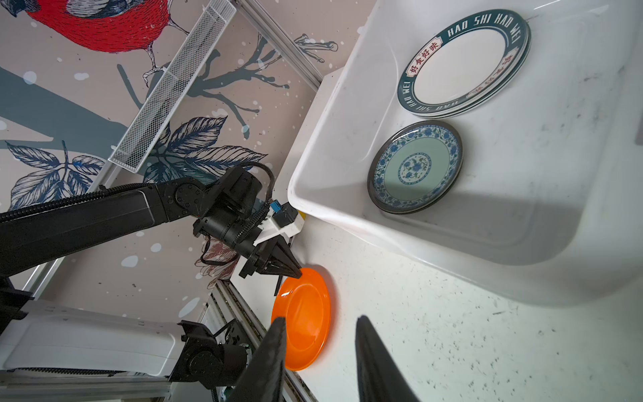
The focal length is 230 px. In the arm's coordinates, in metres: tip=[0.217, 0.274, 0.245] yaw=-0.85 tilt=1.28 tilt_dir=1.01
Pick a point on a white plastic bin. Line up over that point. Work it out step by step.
White plastic bin: pixel (534, 226)
Where the gripper would land: (478, 365)
Error right in the picture ~ 0.099 m
Error up in the picture ~ 0.105 m
Picture right, in the arm's axes = (cos(yaw), sin(yaw)) = (cos(-0.85), sin(-0.85)) = (0.660, -0.751)
Picture up, in the arm's axes = (-sin(yaw), cos(yaw)) = (0.751, 0.660)
Move = error right * picture right + error up * picture up = 0.099 * (0.660, -0.751) + 0.105 * (0.751, 0.660) = (0.144, -0.005) m
Target = tip + move = (0.217, 0.274) + (0.144, -0.005) = (0.361, 0.269) m
Length of the move = sqrt(0.144**2 + (-0.005)**2) = 0.144 m
Already lined up (within 0.02 m)? 0.144 >= 0.02, so no
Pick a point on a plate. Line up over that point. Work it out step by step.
Plate: pixel (416, 165)
Where the gripper would land: (478, 365)
Error right in the picture ~ 0.016 m, after correcting for the viewing angle (in raw pixels, the point is left of the landing spot)
Error up in the picture ~ 0.244 m
Picture right, in the arm's axes = (cos(yaw), sin(yaw)) = (cos(-0.85), sin(-0.85)) = (0.660, -0.751)
Picture up, in the arm's axes = (-sin(yaw), cos(yaw)) = (0.751, 0.660)
Move = error right * picture right + error up * picture up = 0.016 * (0.660, -0.751) + 0.244 * (0.751, 0.660) = (0.194, 0.149) m
Target = tip + move = (0.217, 0.274) + (0.194, 0.149) = (0.411, 0.423) m
Length of the move = sqrt(0.194**2 + 0.149**2) = 0.245 m
Already lined up (within 0.02 m)? 0.245 >= 0.02, so no
